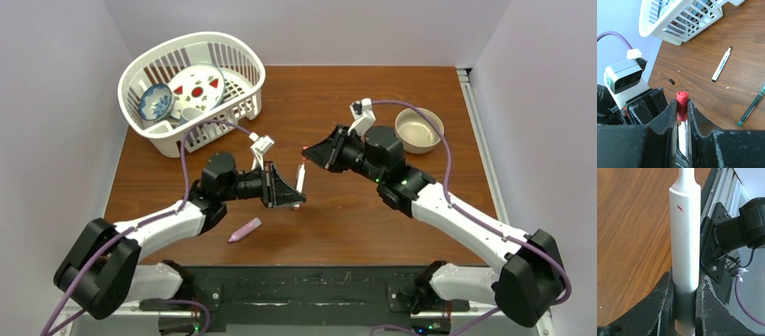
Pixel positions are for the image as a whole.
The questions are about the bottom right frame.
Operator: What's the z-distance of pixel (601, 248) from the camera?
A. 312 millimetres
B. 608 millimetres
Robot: A
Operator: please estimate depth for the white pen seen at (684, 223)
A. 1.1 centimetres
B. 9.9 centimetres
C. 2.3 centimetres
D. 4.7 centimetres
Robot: B
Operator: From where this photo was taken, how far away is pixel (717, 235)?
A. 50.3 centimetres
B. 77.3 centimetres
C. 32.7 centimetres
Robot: A
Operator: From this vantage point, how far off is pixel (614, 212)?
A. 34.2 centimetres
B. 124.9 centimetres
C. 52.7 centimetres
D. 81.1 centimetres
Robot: A
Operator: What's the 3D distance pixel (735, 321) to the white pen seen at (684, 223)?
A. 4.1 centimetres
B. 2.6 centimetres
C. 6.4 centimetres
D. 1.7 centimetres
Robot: A
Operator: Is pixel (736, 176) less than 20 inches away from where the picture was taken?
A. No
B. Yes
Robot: A
